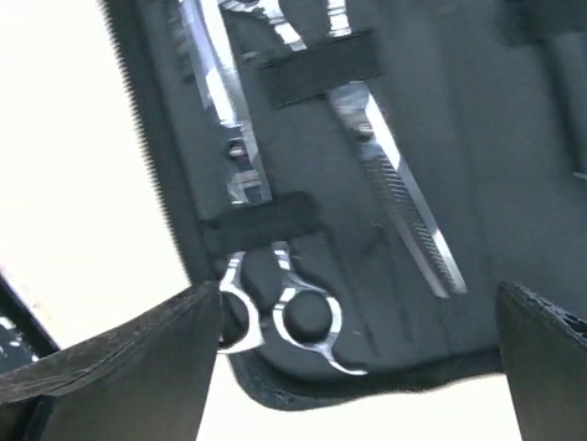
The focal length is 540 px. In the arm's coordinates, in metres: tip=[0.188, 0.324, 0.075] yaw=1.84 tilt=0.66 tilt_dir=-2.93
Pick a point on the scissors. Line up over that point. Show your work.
Scissors: at (354, 103)
Where the gripper would land: (354, 250)
Offset right in the image ≈ 0.000 m
Offset up in the image ≈ 0.054 m
Image right, in the arm's axes = (cos(yaw), sin(yaw)) = (cos(1.84), sin(1.84)) = (-0.266, 0.964)
Image up, in the arm's axes = (-sin(yaw), cos(yaw)) = (-0.964, -0.266)
Move = offset right × image right + offset up × image up = 0.000 × (-0.266, 0.964) + 0.054 × (-0.964, -0.266) = (-0.052, -0.014) m
Goal = tip + move = (0.188, 0.324) + (-0.052, -0.014) = (0.136, 0.310) m
Distance to move = √((-0.052)² + (-0.014)²) = 0.054 m
Already lined up (within 0.02 m)? 0.054 ≥ 0.02, so no
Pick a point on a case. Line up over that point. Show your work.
Case: at (533, 46)
Where the gripper would land: (354, 250)
Offset right in the image ≈ 0.062 m
Offset up in the image ≈ 0.073 m
Image right, in the arm's axes = (cos(yaw), sin(yaw)) = (cos(1.84), sin(1.84)) = (-0.266, 0.964)
Image up, in the arm's axes = (-sin(yaw), cos(yaw)) = (-0.964, -0.266)
Move = offset right × image right + offset up × image up = 0.062 × (-0.266, 0.964) + 0.073 × (-0.964, -0.266) = (-0.087, 0.040) m
Goal = tip + move = (0.188, 0.324) + (-0.087, 0.040) = (0.101, 0.364) m
Distance to move = √((-0.087)² + 0.040²) = 0.096 m
Already lined up (within 0.02 m)? 0.096 ≥ 0.02, so no
